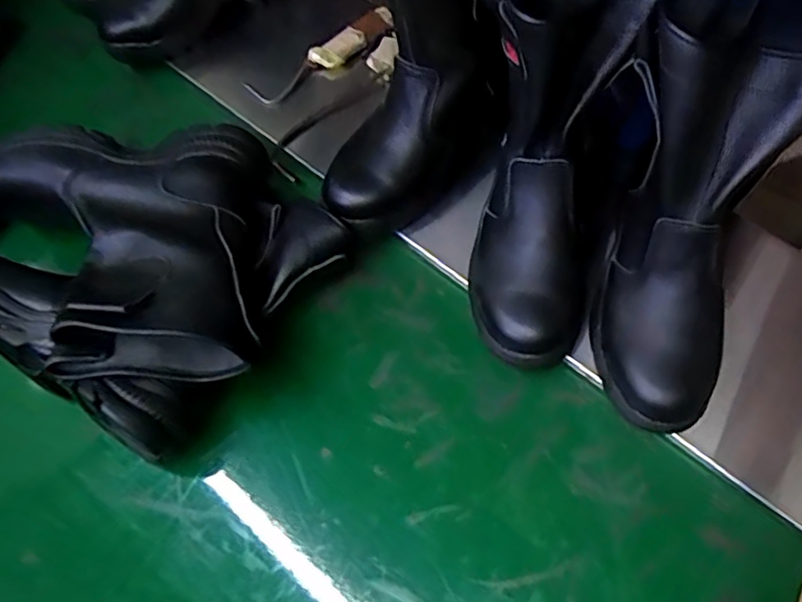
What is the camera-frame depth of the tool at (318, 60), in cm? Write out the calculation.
Opposite edges: (257, 98), (392, 19)
Real span across the line of sight ≈ 19.2 cm
Span in pixels = √((392 - 257)² + (98 - 19)²) = 156 px
Focal length ≈ 640 px
Distance from the camera = focal length × real span / span in pixels = 640 × 19.2 / 156 = 78.8 cm
